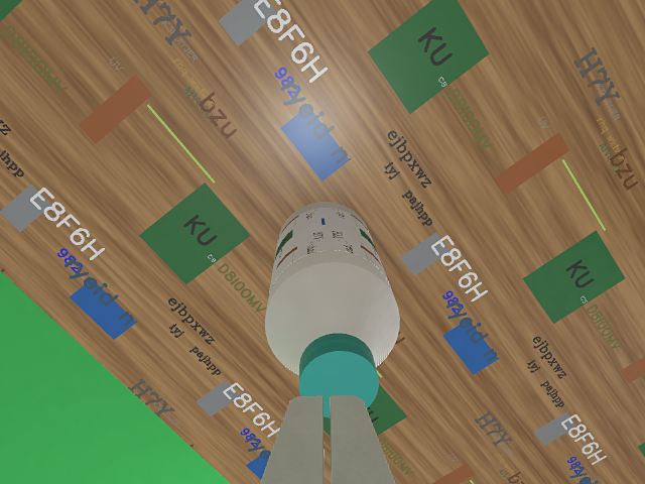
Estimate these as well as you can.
What is the vertical displacement of the spot at [221, 36] from the gripper axis in the gripper's own frame?
A. 3.3 inches down
B. 3.3 inches up

B. 3.3 inches up

How much do I need to move up or down, in my own frame, to center the gripper on the spot at [608, 100]?
A. 1.9 inches up
B. 1.9 inches down

A. 1.9 inches up

Say the depth of the bottle.
A. 4.8 inches
B. 8.1 inches

B. 8.1 inches

How far is the bottle displaced sideways from the gripper fingers?

0.1 inches right

How far would the fingers have to move in a straight line to touch the spot at [85, 198]?
A. 21.2 inches
B. 10.5 inches
C. 42.7 inches

B. 10.5 inches

what is distance of the spot at [221, 36] to the camera
A. 7.2 inches
B. 11.3 inches

B. 11.3 inches

Please report the distance between the lens and the spot at [608, 100].
A. 18.1 inches
B. 40.5 inches
C. 12.1 inches
D. 27.1 inches

C. 12.1 inches

